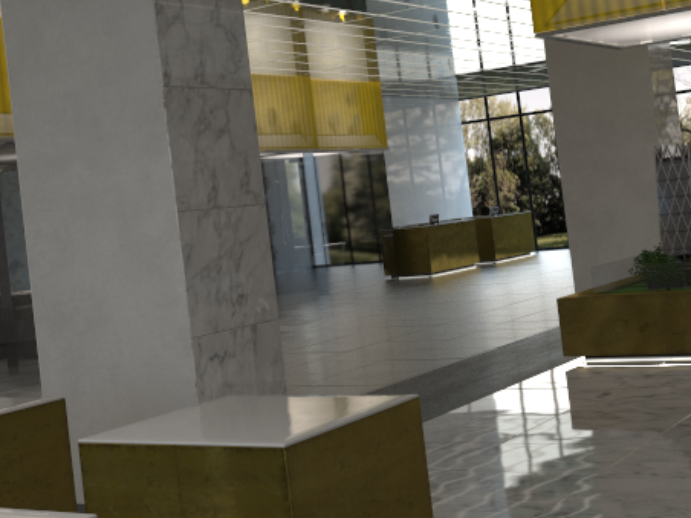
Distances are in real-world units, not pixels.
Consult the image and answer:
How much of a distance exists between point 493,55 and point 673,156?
1756cm

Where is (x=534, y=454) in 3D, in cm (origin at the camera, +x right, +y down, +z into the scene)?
(152, 165, 1182)

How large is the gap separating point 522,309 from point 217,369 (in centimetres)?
1620

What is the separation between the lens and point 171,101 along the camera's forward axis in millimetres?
10312

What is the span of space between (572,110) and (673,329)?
6.87 m

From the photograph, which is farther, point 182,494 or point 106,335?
point 106,335

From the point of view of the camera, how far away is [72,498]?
8.93 metres

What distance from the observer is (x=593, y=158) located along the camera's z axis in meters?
23.0

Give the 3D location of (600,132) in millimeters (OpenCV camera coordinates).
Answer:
(4056, -2117, 22875)

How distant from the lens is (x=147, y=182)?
34.0ft

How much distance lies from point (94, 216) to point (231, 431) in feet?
13.8

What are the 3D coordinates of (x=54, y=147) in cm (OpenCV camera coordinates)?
(-243, -94, 1077)

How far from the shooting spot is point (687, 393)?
1455cm

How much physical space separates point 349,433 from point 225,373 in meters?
3.83

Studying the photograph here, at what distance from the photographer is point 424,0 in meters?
24.7

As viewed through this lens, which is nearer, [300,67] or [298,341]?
[298,341]

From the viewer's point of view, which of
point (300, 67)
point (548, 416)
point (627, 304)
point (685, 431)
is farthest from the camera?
point (300, 67)

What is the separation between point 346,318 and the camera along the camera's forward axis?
27.7 metres

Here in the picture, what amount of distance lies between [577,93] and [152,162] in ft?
45.4

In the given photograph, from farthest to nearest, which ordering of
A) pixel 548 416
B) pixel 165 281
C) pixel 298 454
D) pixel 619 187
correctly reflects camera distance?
pixel 619 187 > pixel 548 416 > pixel 165 281 > pixel 298 454

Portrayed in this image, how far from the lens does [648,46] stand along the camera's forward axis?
2248 centimetres

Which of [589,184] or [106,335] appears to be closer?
[106,335]

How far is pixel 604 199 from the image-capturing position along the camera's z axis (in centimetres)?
2294
